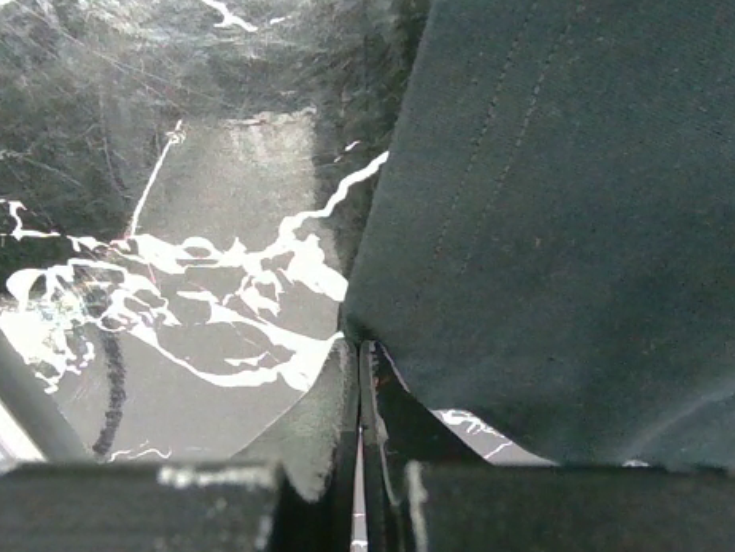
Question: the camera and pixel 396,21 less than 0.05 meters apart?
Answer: no

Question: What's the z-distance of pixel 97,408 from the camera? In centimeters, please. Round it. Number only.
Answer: 18

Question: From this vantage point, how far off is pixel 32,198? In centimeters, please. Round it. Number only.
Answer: 14

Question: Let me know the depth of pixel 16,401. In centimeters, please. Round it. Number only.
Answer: 21

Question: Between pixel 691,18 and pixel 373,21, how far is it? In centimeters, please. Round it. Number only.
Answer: 5

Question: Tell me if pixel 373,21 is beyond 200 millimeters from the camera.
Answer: no

